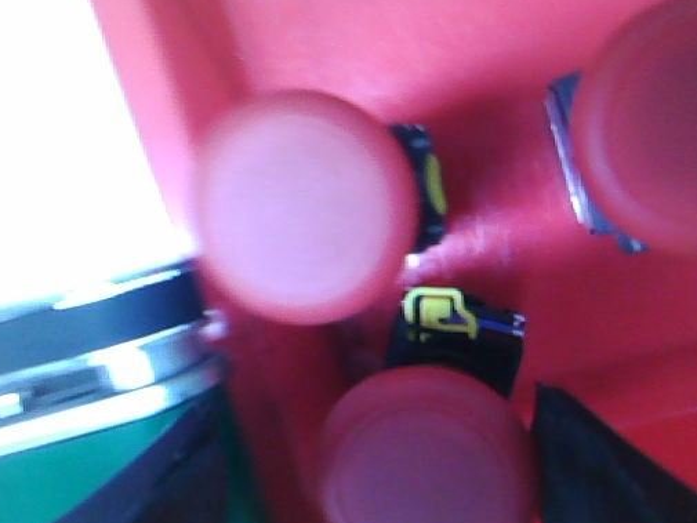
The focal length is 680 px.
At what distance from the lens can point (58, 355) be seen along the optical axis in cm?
12.9

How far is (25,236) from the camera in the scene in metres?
0.206

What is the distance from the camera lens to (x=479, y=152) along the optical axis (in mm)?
176

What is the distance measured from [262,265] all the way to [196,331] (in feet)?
0.093

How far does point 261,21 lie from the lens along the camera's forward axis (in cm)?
18.2

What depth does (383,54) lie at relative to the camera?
0.178 metres

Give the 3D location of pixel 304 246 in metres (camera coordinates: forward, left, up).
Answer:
(0.109, 0.007, 0.002)

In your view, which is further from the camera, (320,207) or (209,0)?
(209,0)

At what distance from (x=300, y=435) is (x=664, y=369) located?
0.312 ft

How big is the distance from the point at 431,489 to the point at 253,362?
0.054m

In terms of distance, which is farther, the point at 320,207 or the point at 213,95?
the point at 213,95

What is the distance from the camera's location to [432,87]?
176 mm

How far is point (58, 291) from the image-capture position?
13.0 centimetres

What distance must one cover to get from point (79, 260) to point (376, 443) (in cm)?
12.9

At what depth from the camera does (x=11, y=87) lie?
201 millimetres

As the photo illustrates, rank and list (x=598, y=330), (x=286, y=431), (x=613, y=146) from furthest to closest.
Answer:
(x=598, y=330), (x=286, y=431), (x=613, y=146)

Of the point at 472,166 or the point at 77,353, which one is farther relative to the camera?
the point at 472,166

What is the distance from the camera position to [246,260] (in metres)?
0.112

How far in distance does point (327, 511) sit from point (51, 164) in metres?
0.139

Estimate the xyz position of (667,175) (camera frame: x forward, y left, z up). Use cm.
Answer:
(9.8, -4.6, 1.2)

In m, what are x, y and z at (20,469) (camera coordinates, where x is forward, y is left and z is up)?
(0.131, 0.062, -0.039)

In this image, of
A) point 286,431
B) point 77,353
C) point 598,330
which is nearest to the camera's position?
point 77,353
